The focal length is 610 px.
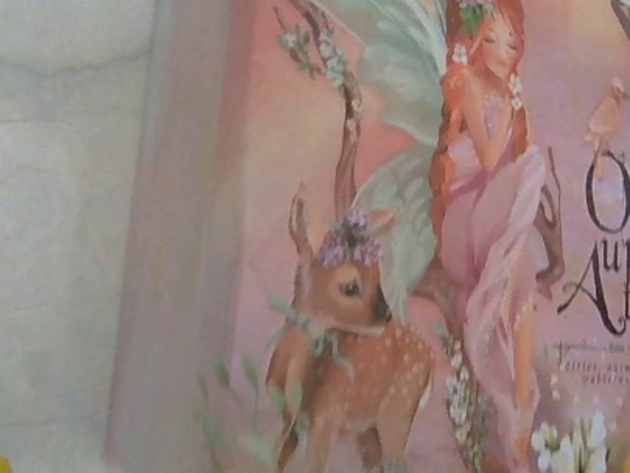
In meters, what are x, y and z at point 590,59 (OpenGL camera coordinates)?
(0.090, 0.058, -0.201)

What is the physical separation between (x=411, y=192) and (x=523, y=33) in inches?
2.71

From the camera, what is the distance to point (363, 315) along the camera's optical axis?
0.140 m

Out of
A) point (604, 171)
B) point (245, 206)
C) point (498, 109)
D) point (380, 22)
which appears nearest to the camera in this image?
point (245, 206)

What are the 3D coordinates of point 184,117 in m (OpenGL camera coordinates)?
(-0.035, 0.032, -0.163)

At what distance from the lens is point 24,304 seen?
0.590 ft

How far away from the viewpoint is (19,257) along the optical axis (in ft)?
0.591

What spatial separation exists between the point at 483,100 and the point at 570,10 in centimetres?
5.6

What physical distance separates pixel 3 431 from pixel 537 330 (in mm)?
157

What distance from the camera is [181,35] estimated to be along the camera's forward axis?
0.588 feet

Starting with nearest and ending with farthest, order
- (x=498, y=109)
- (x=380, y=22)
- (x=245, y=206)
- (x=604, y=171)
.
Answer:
(x=245, y=206) < (x=380, y=22) < (x=498, y=109) < (x=604, y=171)

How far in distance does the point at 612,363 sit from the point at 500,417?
0.056m

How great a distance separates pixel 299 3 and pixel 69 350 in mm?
123

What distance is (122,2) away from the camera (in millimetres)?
204

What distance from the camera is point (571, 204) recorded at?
189 mm

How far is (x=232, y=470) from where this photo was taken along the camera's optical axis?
0.388ft

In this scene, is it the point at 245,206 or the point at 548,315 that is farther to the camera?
the point at 548,315

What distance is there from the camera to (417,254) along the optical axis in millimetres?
151

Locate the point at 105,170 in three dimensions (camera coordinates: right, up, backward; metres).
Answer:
(-0.067, 0.021, -0.196)

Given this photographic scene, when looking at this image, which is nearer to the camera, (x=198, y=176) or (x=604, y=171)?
(x=198, y=176)

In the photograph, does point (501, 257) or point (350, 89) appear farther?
point (501, 257)

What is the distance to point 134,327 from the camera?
182 millimetres
